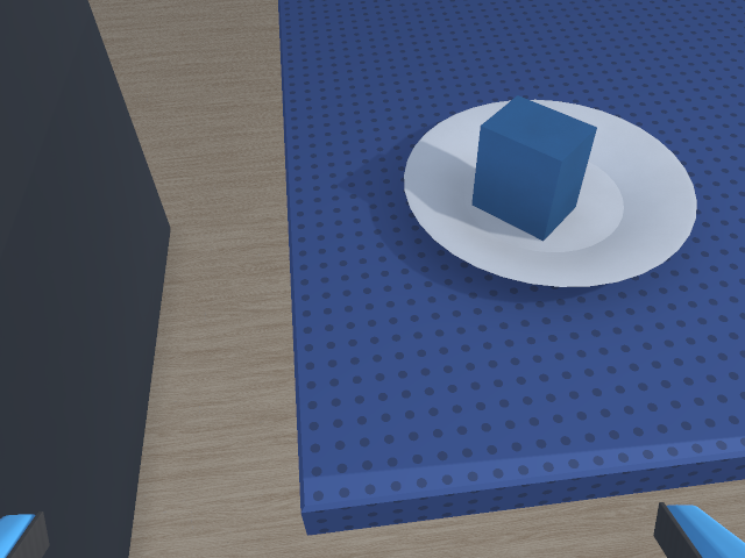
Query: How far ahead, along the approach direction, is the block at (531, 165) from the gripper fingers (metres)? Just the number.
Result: 0.257
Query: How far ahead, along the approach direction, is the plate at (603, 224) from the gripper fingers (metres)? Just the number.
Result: 0.280
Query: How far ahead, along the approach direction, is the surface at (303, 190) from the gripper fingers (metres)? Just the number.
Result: 0.326
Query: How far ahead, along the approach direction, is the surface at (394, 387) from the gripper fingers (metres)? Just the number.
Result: 0.196
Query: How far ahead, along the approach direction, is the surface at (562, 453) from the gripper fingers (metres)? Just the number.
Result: 0.162
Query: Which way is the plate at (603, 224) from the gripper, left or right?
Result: right
